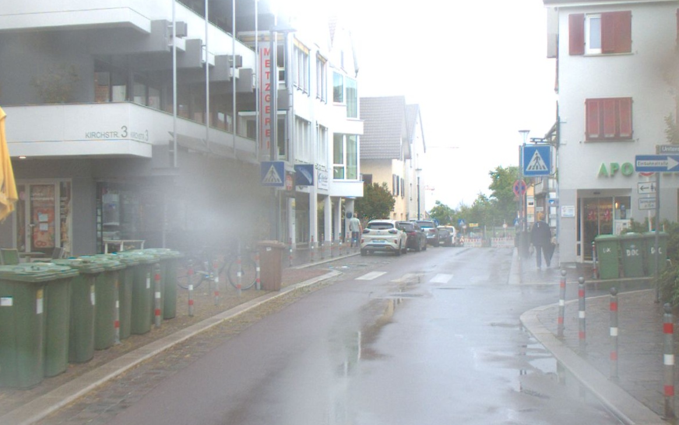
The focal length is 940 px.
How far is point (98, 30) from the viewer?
2825 centimetres

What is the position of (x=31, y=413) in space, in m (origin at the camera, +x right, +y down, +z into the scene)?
(-2.58, 1.60, 7.83)

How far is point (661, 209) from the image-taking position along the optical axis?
2668 centimetres

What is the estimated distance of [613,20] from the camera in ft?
97.9

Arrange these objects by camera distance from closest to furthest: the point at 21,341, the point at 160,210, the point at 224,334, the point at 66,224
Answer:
1. the point at 21,341
2. the point at 224,334
3. the point at 66,224
4. the point at 160,210

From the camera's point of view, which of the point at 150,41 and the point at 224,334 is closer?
the point at 224,334

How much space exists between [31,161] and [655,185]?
18.4 m

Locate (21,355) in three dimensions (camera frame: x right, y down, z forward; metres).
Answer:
(-2.88, 1.23, 8.46)

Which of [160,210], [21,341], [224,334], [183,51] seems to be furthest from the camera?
[160,210]

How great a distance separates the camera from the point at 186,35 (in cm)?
2952

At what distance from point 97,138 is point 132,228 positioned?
5162 millimetres

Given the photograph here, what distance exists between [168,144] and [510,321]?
1614cm

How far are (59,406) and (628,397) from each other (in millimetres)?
5001

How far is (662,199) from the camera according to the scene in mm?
26472

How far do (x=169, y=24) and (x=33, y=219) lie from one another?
7004mm

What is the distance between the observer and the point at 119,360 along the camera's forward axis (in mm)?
10589

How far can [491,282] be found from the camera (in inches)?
991

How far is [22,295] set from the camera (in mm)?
8451

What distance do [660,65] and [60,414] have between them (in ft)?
83.1

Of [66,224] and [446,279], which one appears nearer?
[446,279]

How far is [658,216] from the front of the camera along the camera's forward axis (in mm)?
29337

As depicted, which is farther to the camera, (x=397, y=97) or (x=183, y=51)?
(x=397, y=97)

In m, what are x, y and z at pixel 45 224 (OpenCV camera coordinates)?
(-8.92, 0.35, 28.53)
